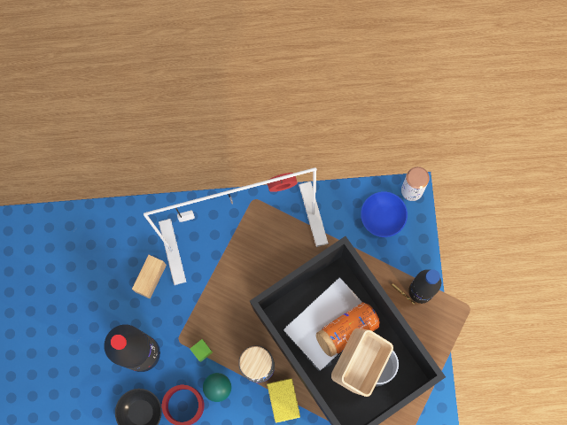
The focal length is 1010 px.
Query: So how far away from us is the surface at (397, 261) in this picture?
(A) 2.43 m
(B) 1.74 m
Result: A
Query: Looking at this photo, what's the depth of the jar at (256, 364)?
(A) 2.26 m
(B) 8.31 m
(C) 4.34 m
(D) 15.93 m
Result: A
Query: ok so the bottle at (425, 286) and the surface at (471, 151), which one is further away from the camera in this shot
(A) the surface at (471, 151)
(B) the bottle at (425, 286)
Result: A
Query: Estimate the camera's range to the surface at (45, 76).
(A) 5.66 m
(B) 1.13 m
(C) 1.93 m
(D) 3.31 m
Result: D
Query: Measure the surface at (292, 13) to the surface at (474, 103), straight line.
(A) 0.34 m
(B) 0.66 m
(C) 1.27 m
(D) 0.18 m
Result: B
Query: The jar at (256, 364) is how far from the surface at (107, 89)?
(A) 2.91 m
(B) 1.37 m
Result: B
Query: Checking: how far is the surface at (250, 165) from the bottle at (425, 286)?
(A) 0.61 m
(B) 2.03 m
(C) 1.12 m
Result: C
